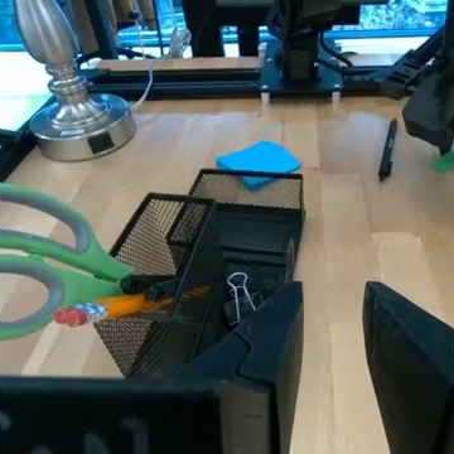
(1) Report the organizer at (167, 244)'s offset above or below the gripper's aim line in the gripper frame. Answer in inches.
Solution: down by 2.5 inches
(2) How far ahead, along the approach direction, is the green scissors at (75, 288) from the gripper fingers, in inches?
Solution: 3.5 inches
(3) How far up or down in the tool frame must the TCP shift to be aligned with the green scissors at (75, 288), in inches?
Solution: down by 1.7 inches
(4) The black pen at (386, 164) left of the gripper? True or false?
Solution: false
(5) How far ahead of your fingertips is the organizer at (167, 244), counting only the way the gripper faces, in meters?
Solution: 0.199 meters
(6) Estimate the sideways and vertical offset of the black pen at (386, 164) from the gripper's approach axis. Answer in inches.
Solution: right by 4.1 inches, down by 1.3 inches
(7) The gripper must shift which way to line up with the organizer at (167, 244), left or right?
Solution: left
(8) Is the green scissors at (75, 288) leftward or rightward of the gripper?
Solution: left
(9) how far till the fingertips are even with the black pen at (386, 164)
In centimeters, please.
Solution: 38.3 centimeters
